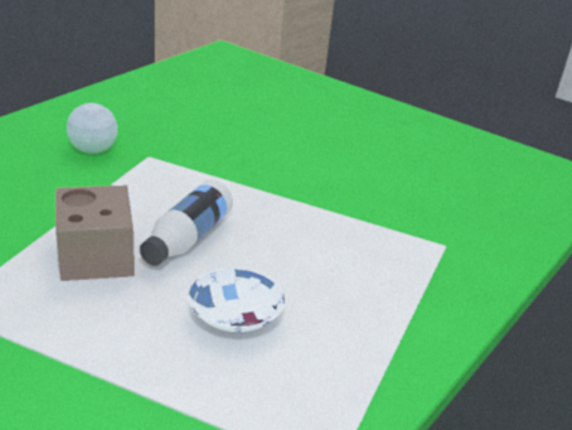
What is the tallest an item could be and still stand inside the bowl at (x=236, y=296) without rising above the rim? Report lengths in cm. 2.0
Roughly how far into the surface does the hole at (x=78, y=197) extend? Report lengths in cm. 0.7
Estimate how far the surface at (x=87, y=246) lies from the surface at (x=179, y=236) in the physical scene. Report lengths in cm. 10.0
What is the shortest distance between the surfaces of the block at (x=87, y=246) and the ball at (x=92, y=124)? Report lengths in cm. 17.7
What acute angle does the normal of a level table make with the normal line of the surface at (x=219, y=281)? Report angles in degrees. 47
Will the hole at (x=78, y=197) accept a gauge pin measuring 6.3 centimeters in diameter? no
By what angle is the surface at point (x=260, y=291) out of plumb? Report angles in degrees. 47
